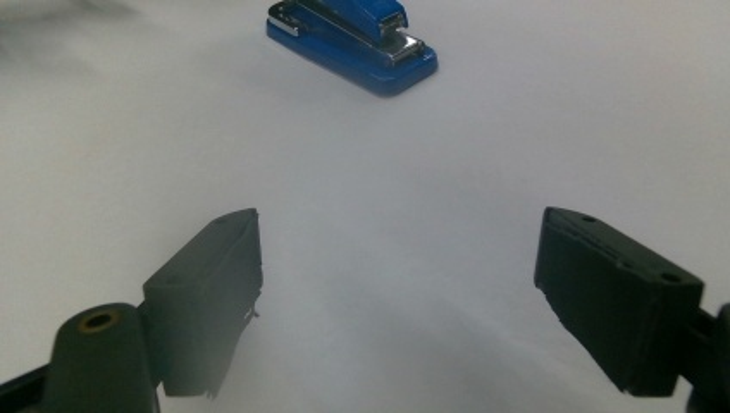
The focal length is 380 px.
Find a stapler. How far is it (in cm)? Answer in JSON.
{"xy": [353, 38], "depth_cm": 22.7}
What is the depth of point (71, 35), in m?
0.302
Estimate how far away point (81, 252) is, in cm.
16.3
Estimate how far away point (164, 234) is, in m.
0.166
